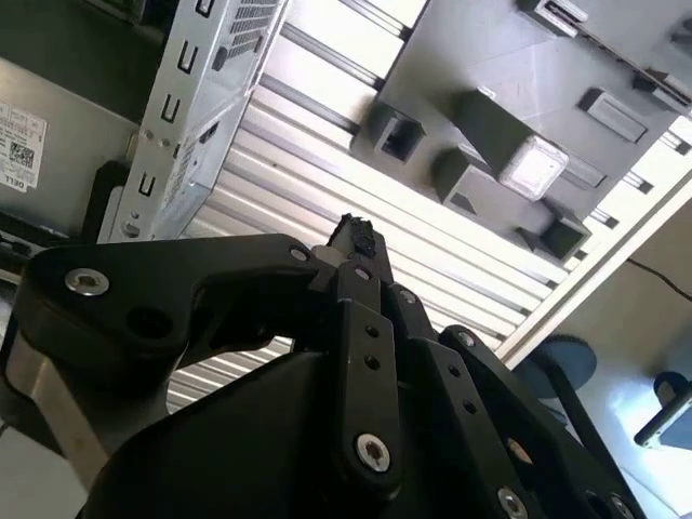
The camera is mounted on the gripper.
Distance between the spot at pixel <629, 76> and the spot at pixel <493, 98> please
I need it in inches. about 3.9 inches
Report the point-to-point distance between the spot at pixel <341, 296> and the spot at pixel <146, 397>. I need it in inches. about 1.8 inches
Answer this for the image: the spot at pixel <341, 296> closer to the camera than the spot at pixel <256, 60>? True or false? true
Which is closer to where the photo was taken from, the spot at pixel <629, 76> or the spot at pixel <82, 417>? the spot at pixel <82, 417>
